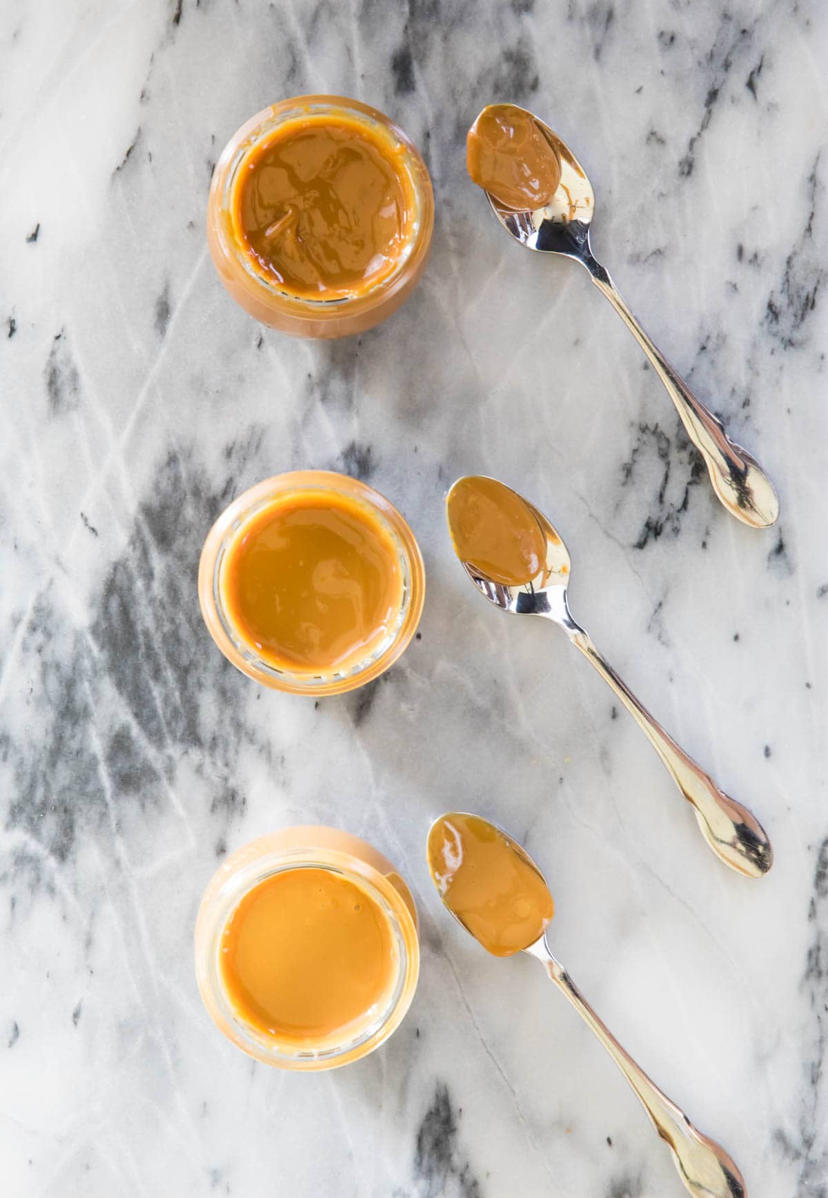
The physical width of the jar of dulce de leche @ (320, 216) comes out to 7 cm.
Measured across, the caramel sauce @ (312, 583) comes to 5 cm.
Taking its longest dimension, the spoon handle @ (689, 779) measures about 10 cm.
